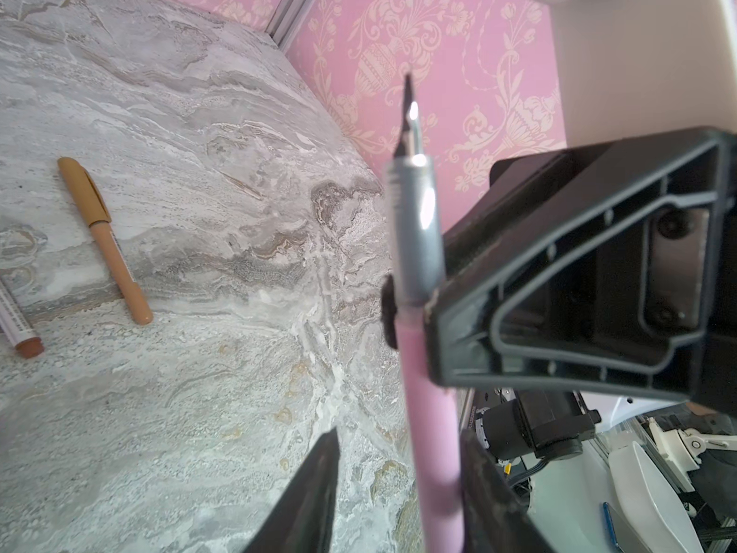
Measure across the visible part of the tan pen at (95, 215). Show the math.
True size ~ 13.9 cm
Endpoints: (67, 157), (149, 322)
Apparent size = sqrt((149 - 67)**2 + (322 - 157)**2) = 184 px
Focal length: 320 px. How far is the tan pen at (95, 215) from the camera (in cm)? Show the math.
Depth = focal length * true size / apparent size = 320 * 13.9 / 184 = 24.2 cm
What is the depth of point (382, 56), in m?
0.63
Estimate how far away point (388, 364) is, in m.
0.40
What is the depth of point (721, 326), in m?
0.09
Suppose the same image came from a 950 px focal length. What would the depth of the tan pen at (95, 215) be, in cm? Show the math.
Depth = focal length * true size / apparent size = 950 * 13.9 / 184 = 71.8 cm
